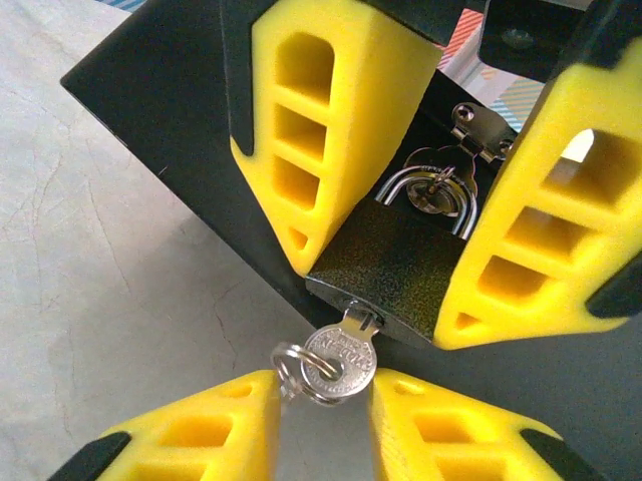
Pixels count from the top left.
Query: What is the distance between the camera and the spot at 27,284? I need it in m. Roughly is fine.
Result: I'd say 0.21 metres.
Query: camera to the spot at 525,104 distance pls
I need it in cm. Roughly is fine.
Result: The camera is 60 centimetres from the spot at 525,104.
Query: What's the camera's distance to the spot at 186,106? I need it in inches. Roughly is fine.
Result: Roughly 5 inches.
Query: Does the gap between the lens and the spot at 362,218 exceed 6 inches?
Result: nope
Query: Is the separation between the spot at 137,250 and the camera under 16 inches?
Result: yep
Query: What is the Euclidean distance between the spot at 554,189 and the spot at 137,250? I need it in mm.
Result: My estimate is 246 millimetres.
